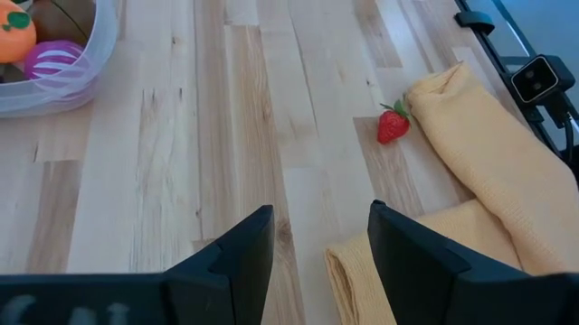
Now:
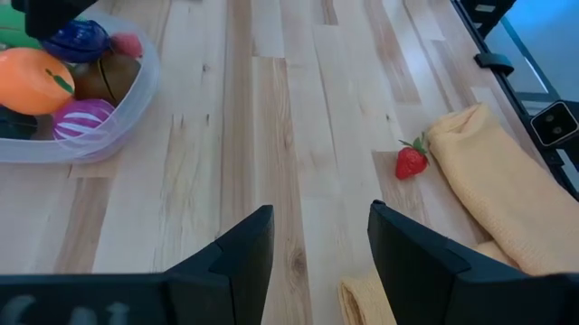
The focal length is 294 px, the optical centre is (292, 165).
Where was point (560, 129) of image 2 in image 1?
[540, 85]
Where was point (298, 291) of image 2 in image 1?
[285, 260]
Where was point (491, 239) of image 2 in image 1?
[474, 197]
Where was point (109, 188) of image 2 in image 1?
[80, 171]
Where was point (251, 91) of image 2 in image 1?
[225, 62]
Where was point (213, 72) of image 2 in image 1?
[183, 44]
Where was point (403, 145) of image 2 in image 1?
[384, 109]
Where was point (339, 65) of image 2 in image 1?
[316, 31]
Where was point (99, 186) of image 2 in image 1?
[70, 169]
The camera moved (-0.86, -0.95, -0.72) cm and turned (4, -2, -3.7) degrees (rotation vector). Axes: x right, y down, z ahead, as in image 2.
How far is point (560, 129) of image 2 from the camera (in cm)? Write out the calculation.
Match in image 1: (540, 85)
Lens distortion: small
With the camera's turn undone = (540, 85) rotated by (-4, 2, 3.7) degrees = (558, 121)
Disparity in y = 121 - 129 = -8 px, too small to triangulate
Estimated depth ≈ 34.9 cm
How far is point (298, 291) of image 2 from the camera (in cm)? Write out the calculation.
Match in image 1: (285, 260)
Lens distortion: small
With the camera's turn undone = (285, 260) rotated by (-4, 2, 3.7) degrees = (288, 283)
Disparity in x = 288 - 298 = -10 px
Pixels from centre = 288 - 292 = -4 px
Depth = (focal length · move right - pixels from centre · move ahead) / disparity = (294 · (-0.86) - (-4) · (-0.72)) / (-10) = (-252.84 - 2.88) / (-10) = -255.72 / (-10) = 25.6 cm
